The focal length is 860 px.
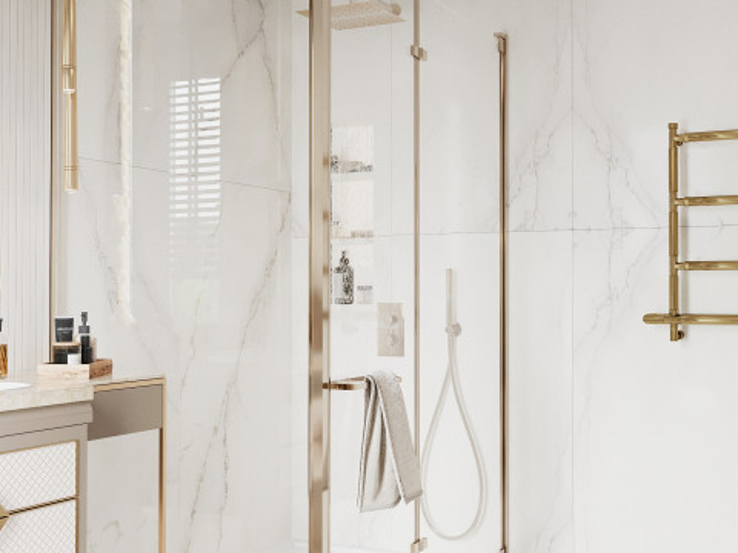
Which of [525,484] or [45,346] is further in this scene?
[525,484]

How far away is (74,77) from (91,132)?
136 millimetres

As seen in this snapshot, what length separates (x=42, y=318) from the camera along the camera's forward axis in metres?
2.15

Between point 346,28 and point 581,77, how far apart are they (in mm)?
1247

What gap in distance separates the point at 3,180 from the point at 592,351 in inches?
78.5

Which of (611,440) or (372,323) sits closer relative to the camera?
(372,323)

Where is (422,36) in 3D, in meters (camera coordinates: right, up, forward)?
(0.15, 0.70, 2.49)

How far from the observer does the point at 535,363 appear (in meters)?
3.14

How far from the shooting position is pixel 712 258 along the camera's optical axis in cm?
287

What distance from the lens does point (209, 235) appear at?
2.02 metres

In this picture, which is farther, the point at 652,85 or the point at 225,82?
the point at 652,85

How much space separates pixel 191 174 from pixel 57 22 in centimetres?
56

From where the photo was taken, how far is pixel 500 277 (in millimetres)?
3106

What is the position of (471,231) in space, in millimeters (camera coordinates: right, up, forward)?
(342, 151, 2882)

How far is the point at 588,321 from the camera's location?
3.07m

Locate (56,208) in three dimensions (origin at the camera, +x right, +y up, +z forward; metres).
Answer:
(-0.78, 0.17, 2.17)

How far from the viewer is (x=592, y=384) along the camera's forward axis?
306cm

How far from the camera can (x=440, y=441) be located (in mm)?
2610

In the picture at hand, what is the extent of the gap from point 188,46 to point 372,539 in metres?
1.33

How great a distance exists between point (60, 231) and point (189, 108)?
0.46 meters

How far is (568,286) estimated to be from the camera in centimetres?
310
